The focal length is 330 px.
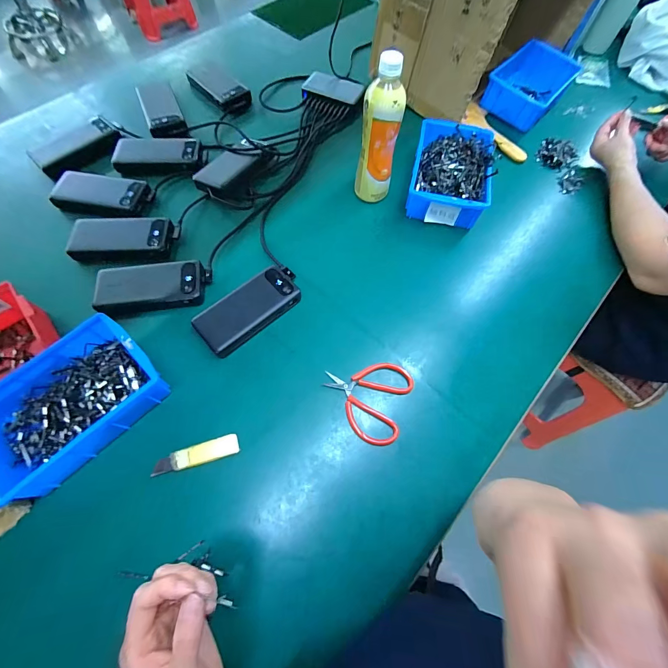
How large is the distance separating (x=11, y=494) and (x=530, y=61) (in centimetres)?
122.4

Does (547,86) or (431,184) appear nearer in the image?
(431,184)

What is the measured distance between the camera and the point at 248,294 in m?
0.50

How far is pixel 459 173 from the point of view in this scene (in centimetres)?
55.2

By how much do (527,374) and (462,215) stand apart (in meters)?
0.29

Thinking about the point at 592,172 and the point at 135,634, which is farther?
the point at 592,172

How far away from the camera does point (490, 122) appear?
0.75m

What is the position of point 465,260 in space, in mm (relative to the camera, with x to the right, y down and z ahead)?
(240, -134, 597)

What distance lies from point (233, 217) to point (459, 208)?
16.34 inches

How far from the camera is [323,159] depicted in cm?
65.9

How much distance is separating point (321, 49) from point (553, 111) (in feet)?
1.92

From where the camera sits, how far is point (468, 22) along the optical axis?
0.56 metres

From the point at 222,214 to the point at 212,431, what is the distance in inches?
15.68

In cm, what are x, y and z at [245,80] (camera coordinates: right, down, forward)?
(-20.8, -59.5, 76.8)

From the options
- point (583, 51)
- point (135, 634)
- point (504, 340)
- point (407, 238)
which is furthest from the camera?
point (583, 51)

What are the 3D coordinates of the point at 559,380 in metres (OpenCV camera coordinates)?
(0.822, 0.171, 1.195)

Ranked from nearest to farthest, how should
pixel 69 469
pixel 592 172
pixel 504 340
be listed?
pixel 69 469 < pixel 504 340 < pixel 592 172

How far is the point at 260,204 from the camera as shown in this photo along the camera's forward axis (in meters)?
0.60

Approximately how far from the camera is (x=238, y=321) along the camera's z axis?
1.587 ft

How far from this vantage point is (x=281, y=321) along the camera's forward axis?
1.683 ft

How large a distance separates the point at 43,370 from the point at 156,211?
1.063 feet

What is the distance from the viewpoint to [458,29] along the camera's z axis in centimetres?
58.0
